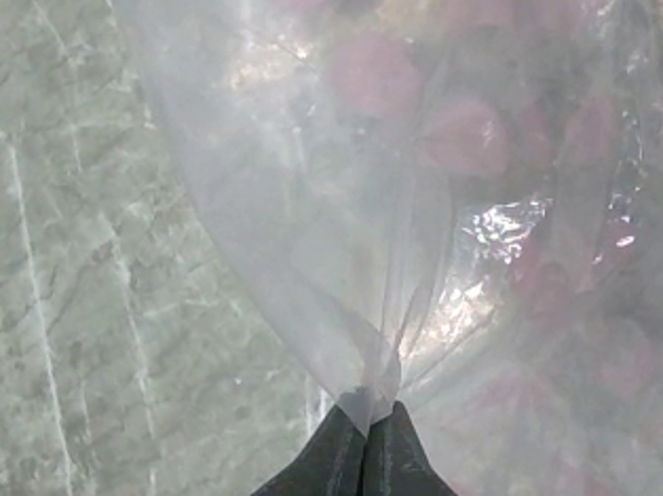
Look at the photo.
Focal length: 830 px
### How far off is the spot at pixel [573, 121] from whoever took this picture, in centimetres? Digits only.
26.4

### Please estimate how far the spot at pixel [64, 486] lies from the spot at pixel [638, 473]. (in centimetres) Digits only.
22.7

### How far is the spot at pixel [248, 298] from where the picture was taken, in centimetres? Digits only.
30.3

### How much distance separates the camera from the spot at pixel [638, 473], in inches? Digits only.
11.4

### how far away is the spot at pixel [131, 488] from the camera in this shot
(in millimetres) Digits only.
333

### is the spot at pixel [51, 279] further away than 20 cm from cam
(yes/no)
yes

